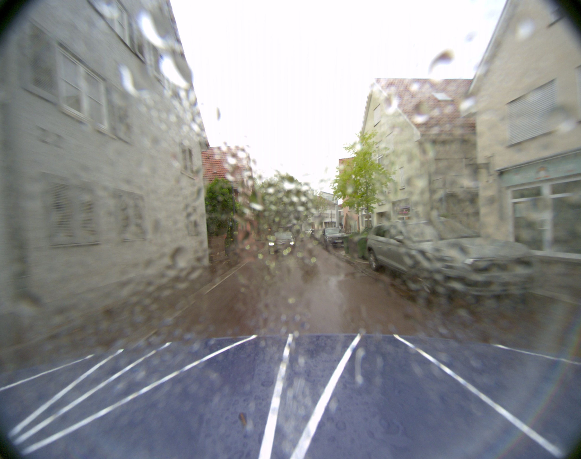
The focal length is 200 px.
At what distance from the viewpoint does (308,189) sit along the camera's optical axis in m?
43.3

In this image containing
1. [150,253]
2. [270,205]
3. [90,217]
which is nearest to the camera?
[90,217]

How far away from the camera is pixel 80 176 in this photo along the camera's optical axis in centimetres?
407

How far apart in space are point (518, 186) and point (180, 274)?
38.5 feet

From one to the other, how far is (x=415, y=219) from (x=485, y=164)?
5.37 m

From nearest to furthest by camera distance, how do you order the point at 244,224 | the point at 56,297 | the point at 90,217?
the point at 56,297 → the point at 90,217 → the point at 244,224

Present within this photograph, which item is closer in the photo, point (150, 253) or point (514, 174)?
point (150, 253)

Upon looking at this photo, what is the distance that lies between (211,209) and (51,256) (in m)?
7.31

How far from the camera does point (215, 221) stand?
1065 centimetres

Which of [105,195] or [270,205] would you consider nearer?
[105,195]

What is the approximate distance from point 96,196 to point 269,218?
3002 centimetres

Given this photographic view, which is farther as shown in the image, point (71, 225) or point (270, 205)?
point (270, 205)

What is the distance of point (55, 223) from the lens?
356 cm

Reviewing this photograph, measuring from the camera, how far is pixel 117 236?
482 cm

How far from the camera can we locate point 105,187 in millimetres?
4603

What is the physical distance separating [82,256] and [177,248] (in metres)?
3.37

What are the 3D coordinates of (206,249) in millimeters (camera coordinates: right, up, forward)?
(-4105, -867, 9788)

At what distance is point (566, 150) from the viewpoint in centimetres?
553

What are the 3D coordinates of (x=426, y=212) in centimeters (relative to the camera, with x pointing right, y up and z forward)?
(794, 113, 1202)

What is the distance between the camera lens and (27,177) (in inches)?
127

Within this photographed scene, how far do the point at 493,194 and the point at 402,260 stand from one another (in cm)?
567

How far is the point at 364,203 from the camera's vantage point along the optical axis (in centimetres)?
1019

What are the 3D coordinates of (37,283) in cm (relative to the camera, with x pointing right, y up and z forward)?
(-408, -83, 328)
